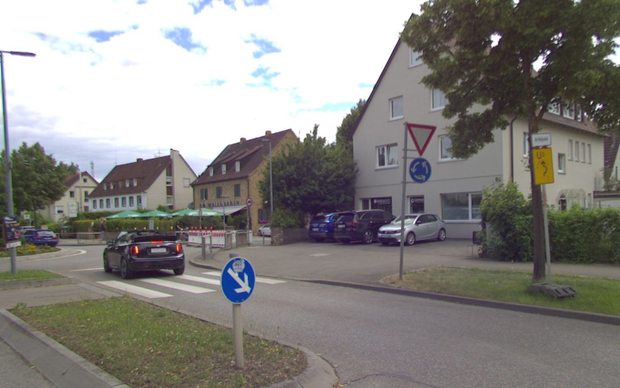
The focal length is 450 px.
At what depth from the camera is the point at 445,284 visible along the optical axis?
908 centimetres

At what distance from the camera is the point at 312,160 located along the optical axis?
27308mm

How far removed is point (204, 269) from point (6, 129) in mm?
6701

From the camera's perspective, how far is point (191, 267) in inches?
627

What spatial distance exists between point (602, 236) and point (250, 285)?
9834 millimetres

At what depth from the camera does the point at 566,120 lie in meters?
26.0

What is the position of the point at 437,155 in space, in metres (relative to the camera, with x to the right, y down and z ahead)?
(6.99, -2.04, 24.45)

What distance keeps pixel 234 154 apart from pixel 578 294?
53.9 meters

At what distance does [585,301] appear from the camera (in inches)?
274

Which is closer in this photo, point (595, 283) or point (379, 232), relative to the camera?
point (595, 283)

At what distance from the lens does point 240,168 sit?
54.0 meters

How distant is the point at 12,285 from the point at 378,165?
809 inches

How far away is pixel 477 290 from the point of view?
8.17 m

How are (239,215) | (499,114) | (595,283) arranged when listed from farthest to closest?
(239,215), (499,114), (595,283)

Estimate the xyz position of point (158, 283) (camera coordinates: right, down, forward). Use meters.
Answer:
(-3.88, 2.24, 11.80)

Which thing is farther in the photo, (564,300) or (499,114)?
(499,114)

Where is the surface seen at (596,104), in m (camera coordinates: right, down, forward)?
(5.83, -1.79, 8.94)

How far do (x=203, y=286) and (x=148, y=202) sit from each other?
5942 centimetres

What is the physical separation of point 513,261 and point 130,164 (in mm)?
76968

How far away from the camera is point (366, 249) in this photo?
19377 mm

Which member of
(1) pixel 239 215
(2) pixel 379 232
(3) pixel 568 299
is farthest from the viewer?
(1) pixel 239 215

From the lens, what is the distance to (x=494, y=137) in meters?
10.2

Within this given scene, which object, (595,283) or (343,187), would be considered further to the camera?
(343,187)
